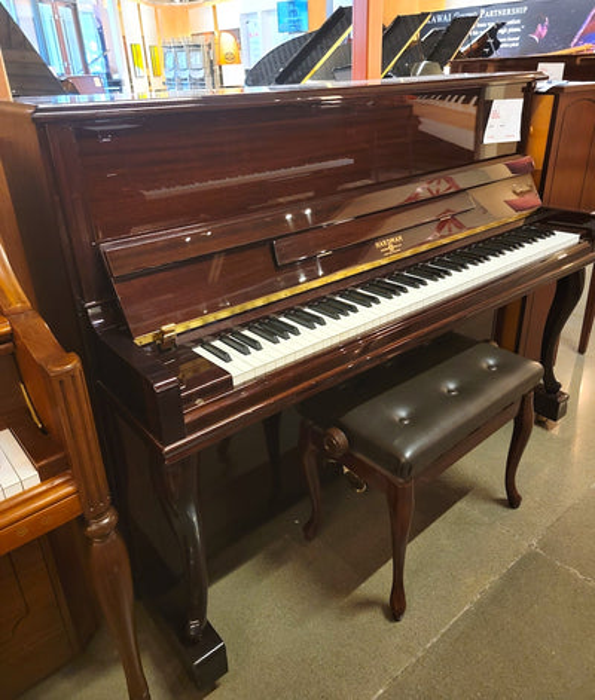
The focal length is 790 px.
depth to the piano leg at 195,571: 1.7 metres
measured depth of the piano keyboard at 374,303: 1.9 metres
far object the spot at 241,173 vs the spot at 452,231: the spot at 452,231
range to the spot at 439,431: 1.8 metres
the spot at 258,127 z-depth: 1.8 metres
